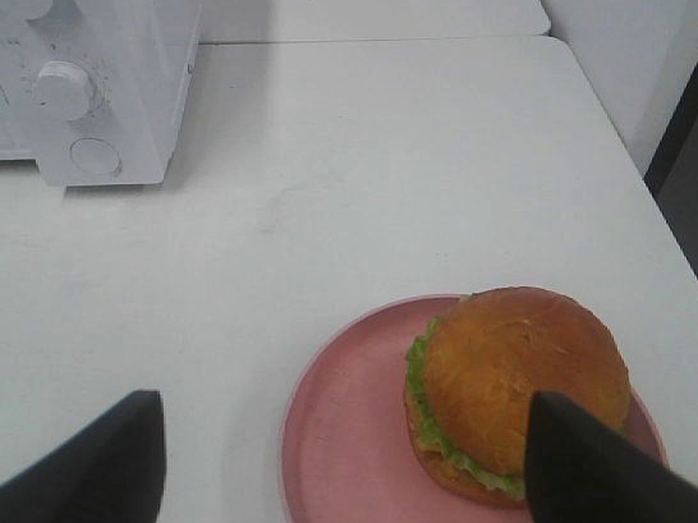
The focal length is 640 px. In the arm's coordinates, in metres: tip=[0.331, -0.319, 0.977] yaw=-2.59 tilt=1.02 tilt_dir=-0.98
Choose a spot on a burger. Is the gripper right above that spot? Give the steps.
Burger: at (514, 389)
Going straight down, the gripper lands: below the picture
Error right in the picture: about 0.070 m
Error up in the picture: about 0.086 m
Picture right, in the arm's axes = (cos(yaw), sin(yaw)) = (cos(-2.59), sin(-2.59)) = (-0.852, -0.524)
Picture up, in the arm's axes = (-sin(yaw), cos(yaw)) = (0.524, -0.852)
Move = error right * picture right + error up * picture up = 0.070 * (-0.852, -0.524) + 0.086 * (0.524, -0.852) = (-0.015, -0.110) m
Target = tip + move = (0.331, -0.319) + (-0.015, -0.110) = (0.316, -0.429) m
Length of the move = sqrt((-0.015)^2 + (-0.110)^2) = 0.111 m
Lined up (within 0.02 m)? 0.111 >= 0.02, so no
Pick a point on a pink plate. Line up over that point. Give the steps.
Pink plate: at (348, 499)
Going straight down, the gripper lands: below the picture
Error right in the picture: about -0.008 m
Error up in the picture: about 0.067 m
Picture right, in the arm's axes = (cos(yaw), sin(yaw)) = (cos(-2.59), sin(-2.59)) = (-0.852, -0.524)
Picture up, in the arm's axes = (-sin(yaw), cos(yaw)) = (0.524, -0.852)
Move = error right * picture right + error up * picture up = -0.008 * (-0.852, -0.524) + 0.067 * (0.524, -0.852) = (0.042, -0.053) m
Target = tip + move = (0.331, -0.319) + (0.042, -0.053) = (0.373, -0.372) m
Length of the move = sqrt(0.042^2 + (-0.053)^2) = 0.068 m
Lined up to begin with (within 0.02 m)? 0.068 >= 0.02, so no
